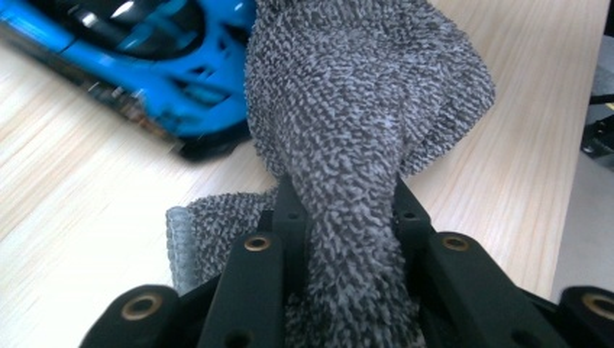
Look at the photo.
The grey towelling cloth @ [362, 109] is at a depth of 8.1 centimeters.
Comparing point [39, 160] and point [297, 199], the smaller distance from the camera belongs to point [297, 199].
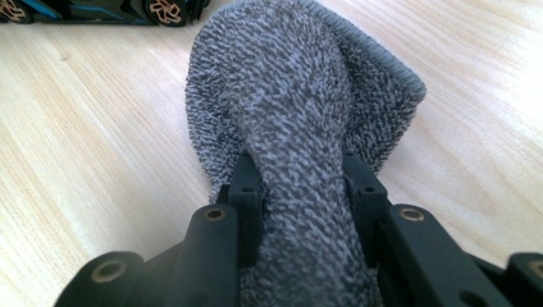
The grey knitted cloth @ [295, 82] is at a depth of 8.0 centimeters.
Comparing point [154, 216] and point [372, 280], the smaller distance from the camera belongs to point [372, 280].
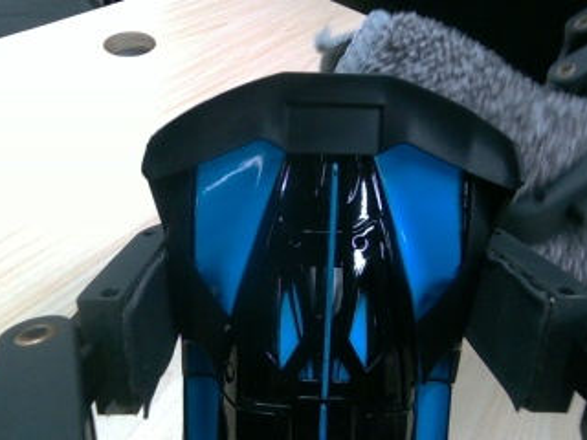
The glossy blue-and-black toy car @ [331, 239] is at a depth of 7.4 centimeters.
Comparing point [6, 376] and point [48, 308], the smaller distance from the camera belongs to point [6, 376].
